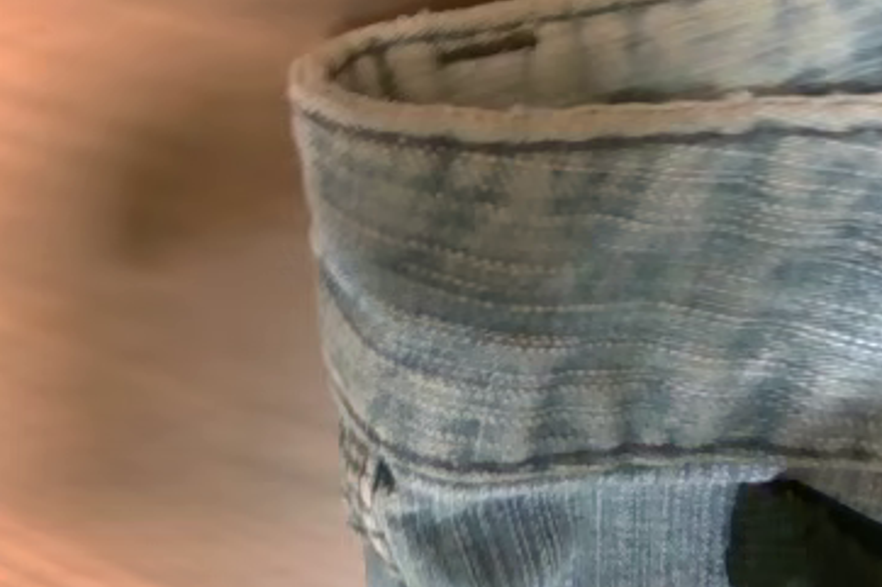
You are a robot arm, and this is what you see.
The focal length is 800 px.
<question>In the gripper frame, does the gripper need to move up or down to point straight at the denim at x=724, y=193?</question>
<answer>To aim directly at the denim at x=724, y=193, the end effector must shift, in its own frame, up.</answer>
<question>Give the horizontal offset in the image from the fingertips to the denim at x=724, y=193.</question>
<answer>The side-to-side move that centers the gripper on the denim at x=724, y=193 is 4.0 centimetres to the right.</answer>
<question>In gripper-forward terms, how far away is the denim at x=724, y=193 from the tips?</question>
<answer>The gripper's remaining advance to be level with the denim at x=724, y=193 is 0.6 centimetres.</answer>
